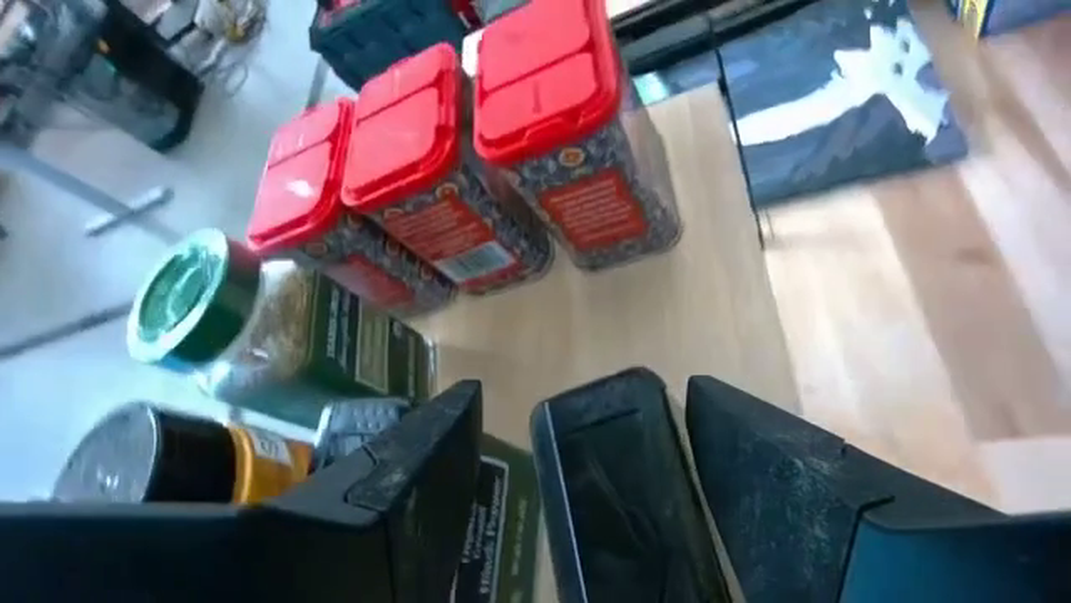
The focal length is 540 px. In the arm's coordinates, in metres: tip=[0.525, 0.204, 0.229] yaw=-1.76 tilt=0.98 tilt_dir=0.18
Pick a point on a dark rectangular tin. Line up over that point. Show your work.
Dark rectangular tin: pixel (620, 486)
Where the gripper would land: (594, 404)
Gap right in the picture ≈ 0.003 m
Gap up in the picture ≈ -0.018 m
Picture right, in the arm's axes = (cos(yaw), sin(yaw)) = (cos(-1.76), sin(-1.76)) = (-0.188, -0.982)
Picture up, in the arm's axes = (-sin(yaw), cos(yaw)) = (0.982, -0.188)
Move = gap right × picture right + gap up × picture up = 0.003 × (-0.188, -0.982) + (-0.018) × (0.982, -0.188) = (-0.018, 0.000) m
Goal = tip + move = (0.525, 0.204) + (-0.018, 0.000) = (0.507, 0.204) m
Distance to move = √((-0.018)² + 0.000²) = 0.018 m
Lined up before the move (within 0.02 m)? 0.018 < 0.02, so yes
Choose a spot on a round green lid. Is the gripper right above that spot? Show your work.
Round green lid: pixel (199, 310)
Where the gripper would land: (594, 404)
Gap right in the picture ≈ -0.108 m
Gap up in the picture ≈ 0.037 m
Picture right, in the arm's axes = (cos(yaw), sin(yaw)) = (cos(-1.76), sin(-1.76)) = (-0.188, -0.982)
Picture up, in the arm's axes = (-sin(yaw), cos(yaw)) = (0.982, -0.188)
Move = gap right × picture right + gap up × picture up = -0.108 × (-0.188, -0.982) + 0.037 × (0.982, -0.188) = (0.057, 0.099) m
Goal = tip + move = (0.525, 0.204) + (0.057, 0.099) = (0.582, 0.303) m
Distance to move = √(0.057² + 0.099²) = 0.114 m
Lined up (within 0.02 m)? 0.114 ≥ 0.02, so no
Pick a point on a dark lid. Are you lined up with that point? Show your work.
Dark lid: pixel (159, 456)
Where the gripper would land: (594, 404)
Gap right in the picture ≈ -0.105 m
Gap up in the picture ≈ -0.004 m
Picture right, in the arm's axes = (cos(yaw), sin(yaw)) = (cos(-1.76), sin(-1.76)) = (-0.188, -0.982)
Picture up, in the arm's axes = (-sin(yaw), cos(yaw)) = (0.982, -0.188)
Move = gap right × picture right + gap up × picture up = -0.105 × (-0.188, -0.982) + (-0.004) × (0.982, -0.188) = (0.016, 0.104) m
Goal = tip + move = (0.525, 0.204) + (0.016, 0.104) = (0.541, 0.308) m
Distance to move = √(0.016² + 0.104²) = 0.105 m
Lined up (within 0.02 m)? 0.105 ≥ 0.02, so no
